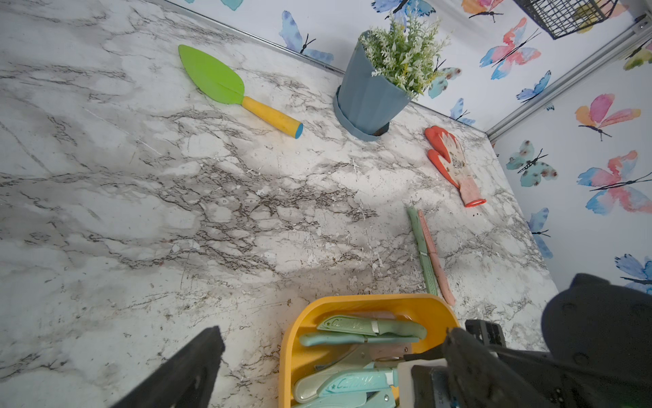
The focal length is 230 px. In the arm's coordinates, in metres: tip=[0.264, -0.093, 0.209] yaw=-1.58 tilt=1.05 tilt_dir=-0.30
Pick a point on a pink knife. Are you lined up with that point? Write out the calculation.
Pink knife: at (436, 261)
Going straight down, the gripper lands at: (248, 342)
Error right in the picture ≈ 0.311 m
Error up in the picture ≈ 0.124 m
Picture right, in the arm's axes = (cos(yaw), sin(yaw)) = (cos(-1.58), sin(-1.58)) = (-0.009, -1.000)
Picture up, in the arm's axes = (-sin(yaw), cos(yaw)) = (1.000, -0.009)
Move = error right · picture right + error up · picture up = 0.311 · (-0.009, -1.000) + 0.124 · (1.000, -0.009) = (0.121, -0.312) m
Goal = tip + move = (0.264, -0.093) + (0.121, -0.312) = (0.385, -0.405) m
Length of the move = √(0.121² + (-0.312)²) = 0.335 m
Lined up (within 0.02 m)? 0.335 ≥ 0.02, so no
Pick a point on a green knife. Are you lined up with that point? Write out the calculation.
Green knife: at (421, 247)
Going straight down, the gripper lands at: (248, 342)
Error right in the picture ≈ 0.280 m
Error up in the picture ≈ 0.144 m
Picture right, in the arm's axes = (cos(yaw), sin(yaw)) = (cos(-1.58), sin(-1.58)) = (-0.009, -1.000)
Picture up, in the arm's axes = (-sin(yaw), cos(yaw)) = (1.000, -0.009)
Move = error right · picture right + error up · picture up = 0.280 · (-0.009, -1.000) + 0.144 · (1.000, -0.009) = (0.141, -0.281) m
Goal = tip + move = (0.264, -0.093) + (0.141, -0.281) = (0.405, -0.374) m
Length of the move = √(0.141² + (-0.281)²) = 0.314 m
Lined up (within 0.02 m)? 0.314 ≥ 0.02, so no
